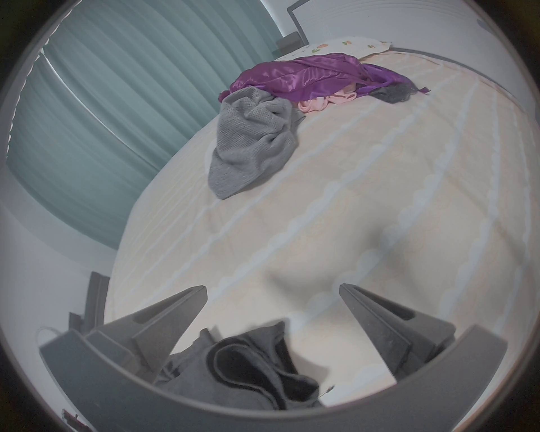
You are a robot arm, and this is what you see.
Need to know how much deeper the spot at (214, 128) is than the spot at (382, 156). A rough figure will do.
The spot at (214, 128) is 494 mm farther back.
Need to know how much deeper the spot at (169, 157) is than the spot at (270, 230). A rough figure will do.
The spot at (169, 157) is 1003 mm farther back.
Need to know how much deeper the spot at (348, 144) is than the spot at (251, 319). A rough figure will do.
The spot at (348, 144) is 46 mm farther back.
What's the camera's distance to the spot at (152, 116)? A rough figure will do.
Its depth is about 876 mm.
